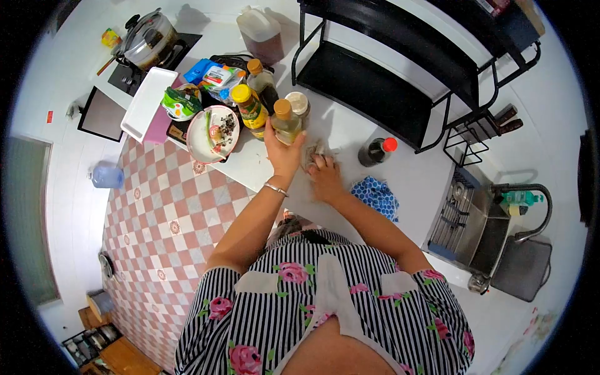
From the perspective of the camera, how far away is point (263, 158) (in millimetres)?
606

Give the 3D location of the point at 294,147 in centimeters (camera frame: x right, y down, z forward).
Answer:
(-1.4, -6.9, 43.4)

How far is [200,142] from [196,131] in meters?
0.04

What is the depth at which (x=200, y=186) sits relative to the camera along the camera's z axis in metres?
1.43

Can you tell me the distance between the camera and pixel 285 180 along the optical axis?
427 millimetres

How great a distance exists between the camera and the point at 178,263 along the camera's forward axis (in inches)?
55.87

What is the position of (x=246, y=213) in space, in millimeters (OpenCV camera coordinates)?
(-110, 75, 380)

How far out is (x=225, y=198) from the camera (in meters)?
1.46

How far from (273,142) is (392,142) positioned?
0.911 feet

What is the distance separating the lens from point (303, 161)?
0.57m

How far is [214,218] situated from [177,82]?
3.821 feet

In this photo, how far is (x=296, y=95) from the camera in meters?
0.46

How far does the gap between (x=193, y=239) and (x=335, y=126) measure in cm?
150.7

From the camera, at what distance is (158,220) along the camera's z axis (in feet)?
4.79

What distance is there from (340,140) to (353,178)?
0.13 m

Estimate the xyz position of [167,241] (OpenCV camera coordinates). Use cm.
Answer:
(-123.8, 60.0, 139.6)

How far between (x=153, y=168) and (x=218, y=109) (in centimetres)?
153.5

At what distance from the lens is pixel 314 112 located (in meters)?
0.61
